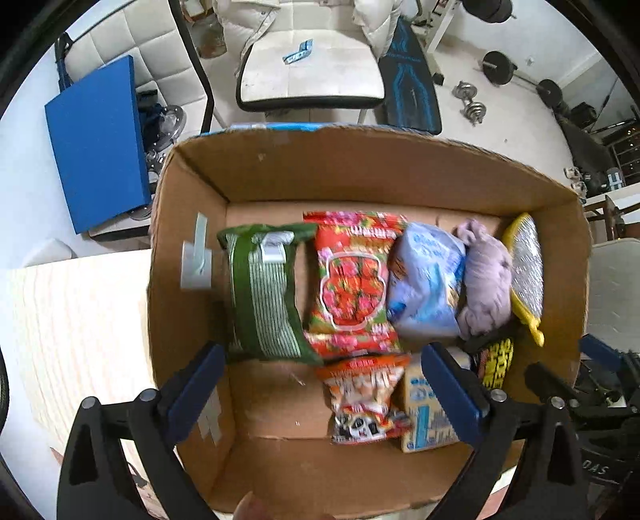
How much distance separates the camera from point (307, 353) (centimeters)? 16.9
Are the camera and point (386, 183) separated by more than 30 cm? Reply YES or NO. NO.
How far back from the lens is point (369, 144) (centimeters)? 12.2
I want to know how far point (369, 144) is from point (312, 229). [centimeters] 7.7
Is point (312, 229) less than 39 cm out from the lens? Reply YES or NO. YES.
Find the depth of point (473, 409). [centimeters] 6.0
